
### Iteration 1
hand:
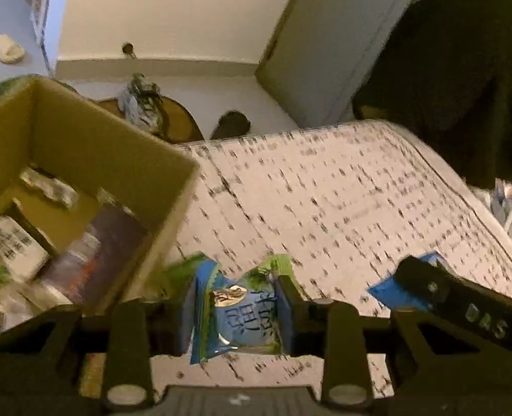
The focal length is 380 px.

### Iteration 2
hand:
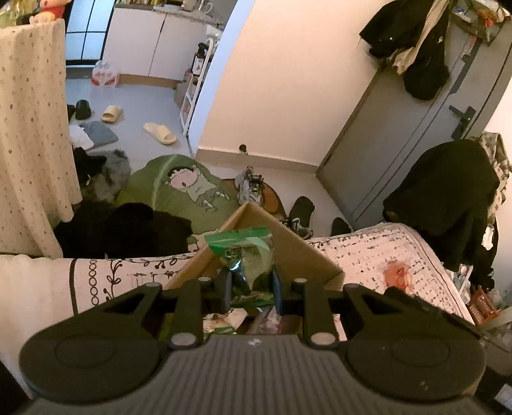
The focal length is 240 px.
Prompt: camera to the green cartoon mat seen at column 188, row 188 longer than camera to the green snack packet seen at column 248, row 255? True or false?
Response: True

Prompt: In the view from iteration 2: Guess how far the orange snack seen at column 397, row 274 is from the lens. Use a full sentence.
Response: The camera sees the orange snack seen at column 397, row 274 at a depth of 437 millimeters.

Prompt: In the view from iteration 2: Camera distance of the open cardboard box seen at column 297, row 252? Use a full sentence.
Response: The photo places the open cardboard box seen at column 297, row 252 at a depth of 286 millimeters.

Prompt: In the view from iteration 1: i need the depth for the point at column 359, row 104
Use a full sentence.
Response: The distance between the lens and the point at column 359, row 104 is 755 millimeters.

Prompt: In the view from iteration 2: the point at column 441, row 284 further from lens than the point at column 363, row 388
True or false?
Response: True

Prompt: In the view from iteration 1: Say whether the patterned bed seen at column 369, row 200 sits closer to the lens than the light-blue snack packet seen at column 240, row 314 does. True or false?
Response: False

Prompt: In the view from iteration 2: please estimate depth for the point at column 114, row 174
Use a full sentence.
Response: The distance between the lens and the point at column 114, row 174 is 925 millimeters.

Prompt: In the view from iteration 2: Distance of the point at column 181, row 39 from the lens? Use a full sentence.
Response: From the look of it, the point at column 181, row 39 is 1616 millimeters from the camera.

